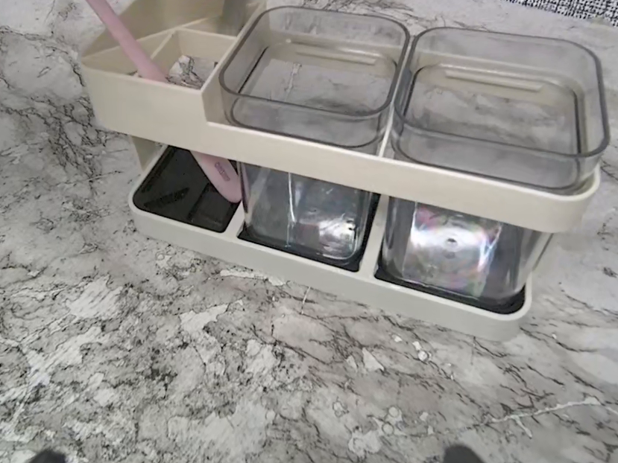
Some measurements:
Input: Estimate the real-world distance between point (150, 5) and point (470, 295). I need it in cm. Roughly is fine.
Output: 22cm
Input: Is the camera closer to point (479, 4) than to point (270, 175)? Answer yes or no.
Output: No
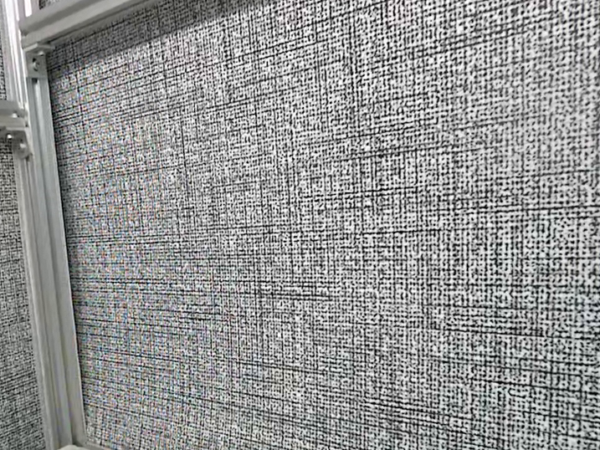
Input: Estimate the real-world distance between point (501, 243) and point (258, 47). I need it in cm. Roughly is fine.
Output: 26cm
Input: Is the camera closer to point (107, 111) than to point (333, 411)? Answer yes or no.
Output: No
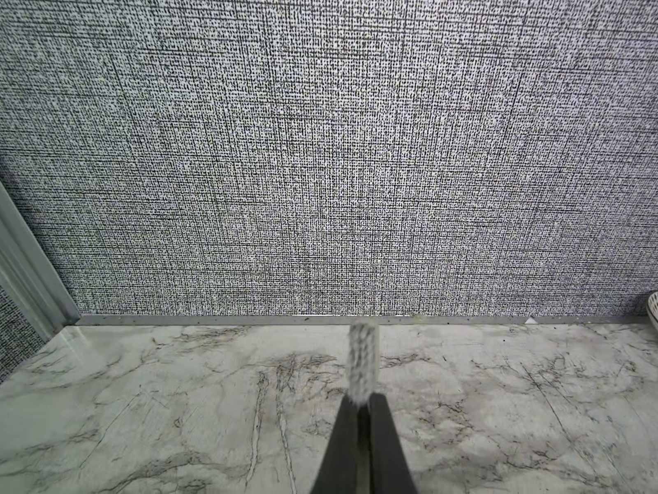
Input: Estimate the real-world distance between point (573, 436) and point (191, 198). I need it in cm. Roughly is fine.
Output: 58cm
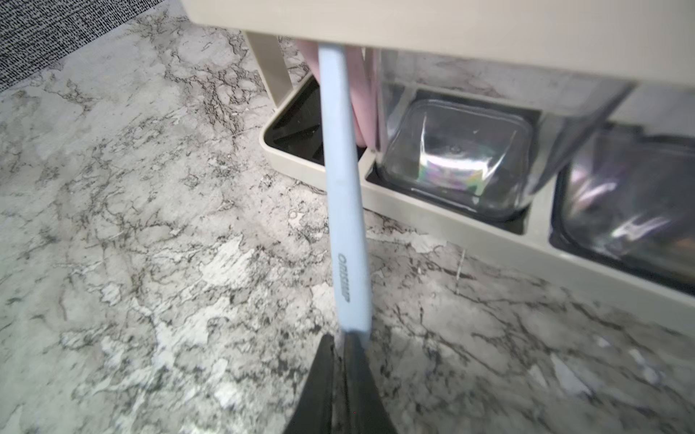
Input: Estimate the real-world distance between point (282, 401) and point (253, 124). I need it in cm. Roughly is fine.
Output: 17cm
